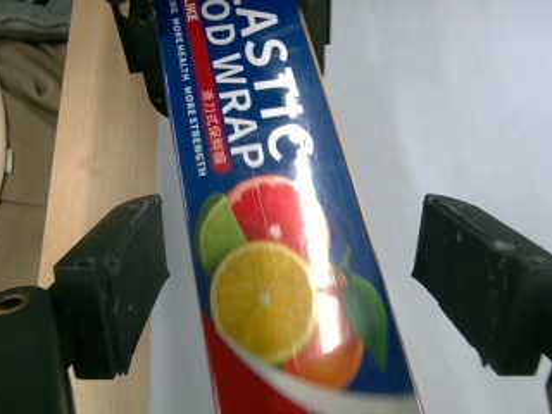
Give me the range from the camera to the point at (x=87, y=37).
27.4 cm.

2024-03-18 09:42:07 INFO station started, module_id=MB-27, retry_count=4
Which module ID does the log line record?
The module ID is MB-27.

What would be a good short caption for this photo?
A gripper reaches around a colourful box of food wrap.

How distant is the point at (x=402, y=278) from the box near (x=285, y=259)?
12.6 cm.

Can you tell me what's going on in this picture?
A long blue and red box of plastic food wrap with fruit printed on it lies on a pale surface between the black fingers of a gripper.

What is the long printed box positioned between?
Two black gripper fingers

